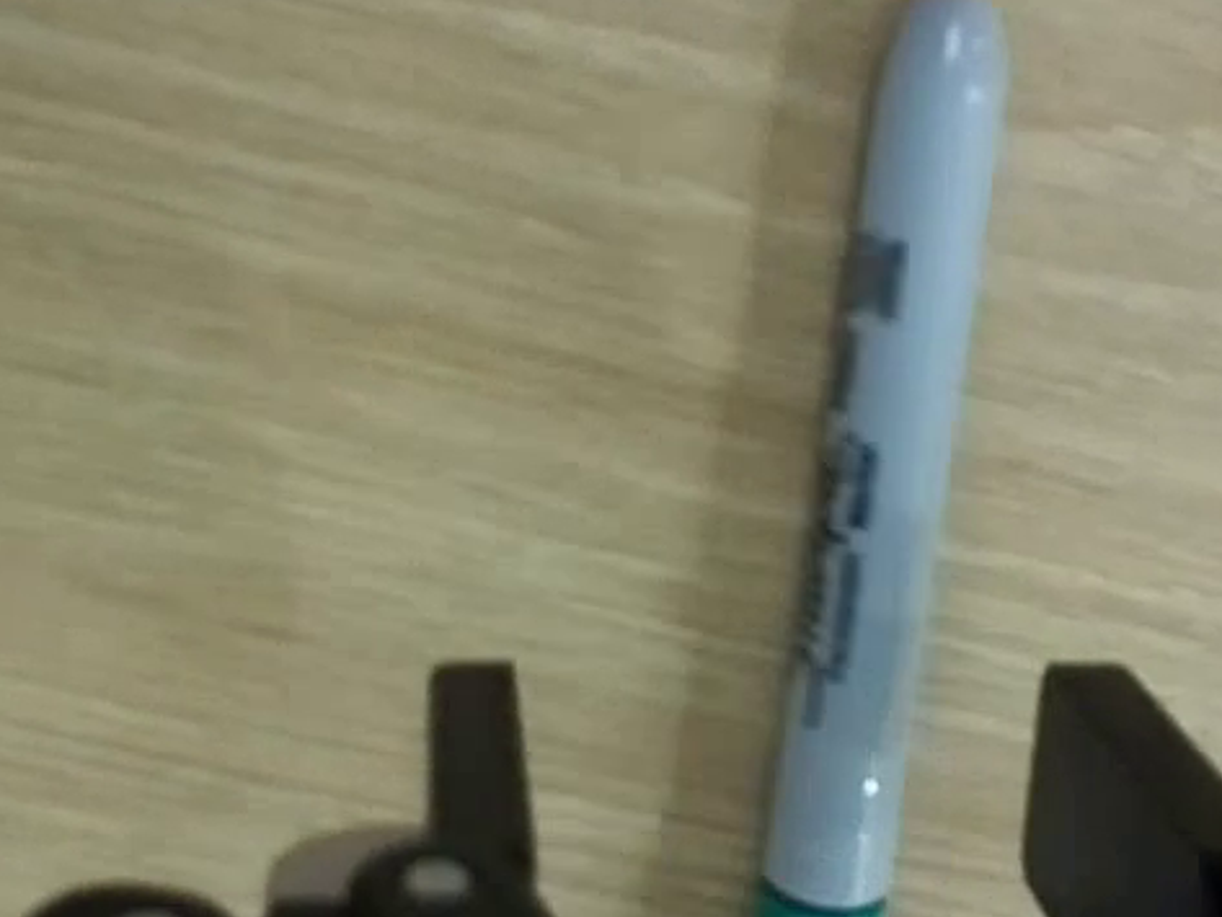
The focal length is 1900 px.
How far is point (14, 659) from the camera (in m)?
0.18
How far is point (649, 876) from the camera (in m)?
0.19
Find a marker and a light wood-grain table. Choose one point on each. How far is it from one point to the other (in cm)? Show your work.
Marker: pixel (892, 489), depth: about 17.5 cm
Light wood-grain table: pixel (179, 151), depth: about 16.8 cm
Difference across the image: about 7.2 cm
Depth difference = 17.5 - 16.8 = 0.7 cm
Total distance = sqrt(difference across the image^2 + depth difference^2) = sqrt(7.2^2 + 0.7^2) = 7.2 cm
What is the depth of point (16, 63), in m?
0.17
